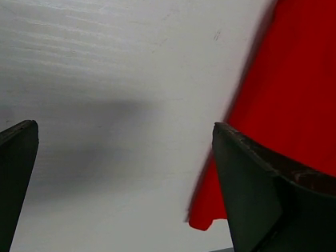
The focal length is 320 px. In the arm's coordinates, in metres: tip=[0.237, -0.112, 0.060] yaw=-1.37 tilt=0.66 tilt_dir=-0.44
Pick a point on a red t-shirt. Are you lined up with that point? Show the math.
Red t-shirt: pixel (317, 59)
Spot straight below the gripper: (92, 94)
Offset right in the picture ≈ 0.175 m
Offset up in the picture ≈ 0.006 m
Picture right, in the arm's axes = (cos(yaw), sin(yaw)) = (cos(-1.37), sin(-1.37)) = (0.199, -0.980)
Picture up, in the arm's axes = (-sin(yaw), cos(yaw)) = (0.980, 0.199)
Move = offset right × picture right + offset up × picture up = 0.175 × (0.199, -0.980) + 0.006 × (0.980, 0.199) = (0.041, -0.170) m
Goal = tip + move = (0.237, -0.112) + (0.041, -0.170) = (0.278, -0.282) m
Distance to move = √(0.041² + (-0.170)²) = 0.175 m
Lined up (within 0.02 m)? 0.175 ≥ 0.02, so no
